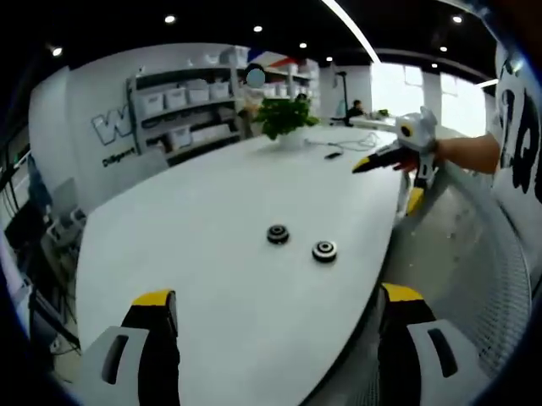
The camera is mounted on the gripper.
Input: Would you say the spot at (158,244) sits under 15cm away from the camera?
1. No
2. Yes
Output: 1
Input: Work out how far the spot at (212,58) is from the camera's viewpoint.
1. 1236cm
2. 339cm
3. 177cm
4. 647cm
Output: 3
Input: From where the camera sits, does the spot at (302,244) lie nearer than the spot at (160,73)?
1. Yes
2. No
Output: 1
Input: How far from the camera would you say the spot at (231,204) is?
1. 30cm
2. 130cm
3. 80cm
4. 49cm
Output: 4
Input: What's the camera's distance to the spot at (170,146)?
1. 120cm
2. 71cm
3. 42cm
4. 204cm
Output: 4
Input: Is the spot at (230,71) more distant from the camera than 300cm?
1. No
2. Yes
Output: 1
